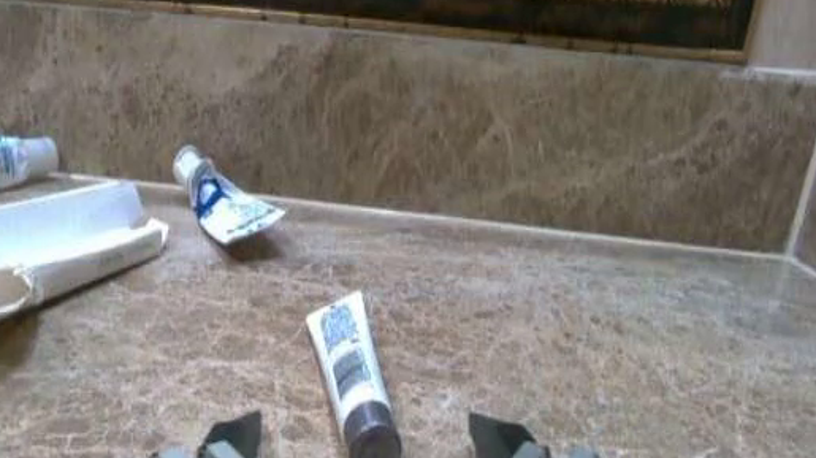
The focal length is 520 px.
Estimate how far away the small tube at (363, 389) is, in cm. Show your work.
Actual span ≈ 2.6 cm
Endpoints: (328, 398), (384, 384)
Span in the image = sqrt((384 - 328)^2 + (398 - 384)^2) = 58 px
Distance = focal length * actual span / span in the image = 520 * 2.6 / 58 = 23.3 cm
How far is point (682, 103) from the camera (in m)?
0.447
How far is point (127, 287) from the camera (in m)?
0.328
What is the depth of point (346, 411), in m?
0.214
